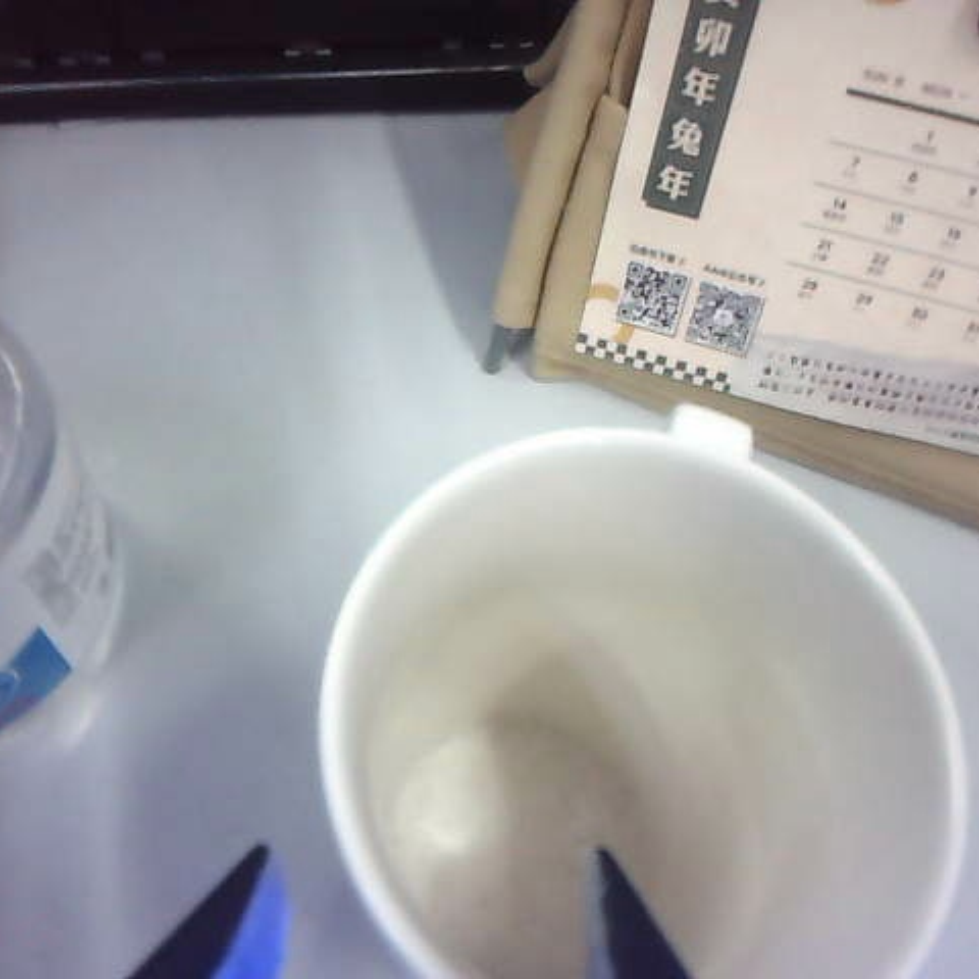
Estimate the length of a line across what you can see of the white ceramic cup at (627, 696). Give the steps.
True size ≈ 8.2 cm
Edge pixels: (321, 696), (949, 696)
Size in the image = 949 − 321 = 628 px
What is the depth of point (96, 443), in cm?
25.8
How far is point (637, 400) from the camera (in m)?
0.291
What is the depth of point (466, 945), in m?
0.210
